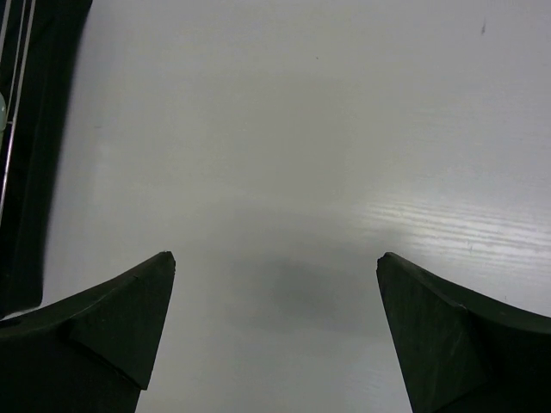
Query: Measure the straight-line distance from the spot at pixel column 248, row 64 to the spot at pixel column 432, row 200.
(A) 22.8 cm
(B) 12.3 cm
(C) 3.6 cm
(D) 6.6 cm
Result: (A) 22.8 cm
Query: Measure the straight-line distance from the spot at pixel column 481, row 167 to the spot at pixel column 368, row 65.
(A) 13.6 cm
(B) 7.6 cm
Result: (A) 13.6 cm
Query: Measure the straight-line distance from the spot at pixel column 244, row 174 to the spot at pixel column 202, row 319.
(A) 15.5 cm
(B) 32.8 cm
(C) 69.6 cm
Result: (A) 15.5 cm
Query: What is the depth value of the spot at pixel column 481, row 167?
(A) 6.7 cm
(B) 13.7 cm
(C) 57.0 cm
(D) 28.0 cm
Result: (D) 28.0 cm
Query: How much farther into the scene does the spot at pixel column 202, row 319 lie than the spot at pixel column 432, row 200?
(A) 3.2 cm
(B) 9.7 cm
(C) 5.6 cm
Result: (C) 5.6 cm
